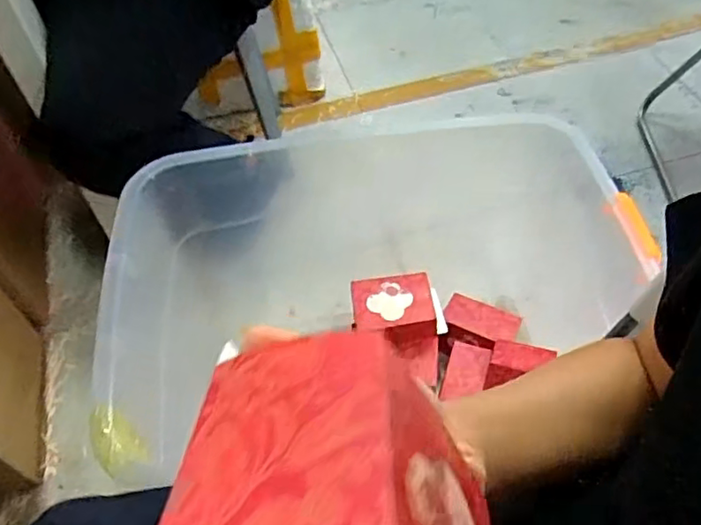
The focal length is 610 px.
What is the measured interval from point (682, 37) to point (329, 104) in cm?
100.6

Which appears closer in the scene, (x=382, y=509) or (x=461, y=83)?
(x=382, y=509)

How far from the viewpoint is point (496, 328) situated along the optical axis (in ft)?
3.310

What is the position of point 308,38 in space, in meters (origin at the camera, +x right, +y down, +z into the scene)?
(-0.094, -0.520, 1.480)

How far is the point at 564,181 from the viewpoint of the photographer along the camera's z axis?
116.8cm

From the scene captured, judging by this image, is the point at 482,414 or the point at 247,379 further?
the point at 482,414

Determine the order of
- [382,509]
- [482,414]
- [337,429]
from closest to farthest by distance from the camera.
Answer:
1. [382,509]
2. [337,429]
3. [482,414]

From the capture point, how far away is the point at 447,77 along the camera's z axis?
1669 mm

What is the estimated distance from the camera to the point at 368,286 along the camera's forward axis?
39.40 inches

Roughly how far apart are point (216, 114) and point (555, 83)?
89.7 centimetres

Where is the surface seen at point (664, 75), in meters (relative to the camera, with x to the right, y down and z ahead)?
(0.802, -0.477, 1.532)

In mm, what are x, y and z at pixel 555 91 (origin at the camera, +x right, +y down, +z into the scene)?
(548, -454, 1619)

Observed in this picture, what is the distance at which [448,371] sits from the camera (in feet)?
3.115

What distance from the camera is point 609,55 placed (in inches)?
67.43

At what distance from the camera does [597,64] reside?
5.525 ft

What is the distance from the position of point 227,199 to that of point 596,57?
1.244 m

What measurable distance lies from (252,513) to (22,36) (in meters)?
0.938

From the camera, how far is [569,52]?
1.711 m

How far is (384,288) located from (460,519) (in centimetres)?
80.0

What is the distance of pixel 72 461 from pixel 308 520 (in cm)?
105.0

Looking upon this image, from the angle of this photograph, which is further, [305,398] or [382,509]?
[305,398]

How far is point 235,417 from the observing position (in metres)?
0.200

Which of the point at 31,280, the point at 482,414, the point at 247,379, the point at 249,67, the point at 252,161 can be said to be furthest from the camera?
the point at 249,67
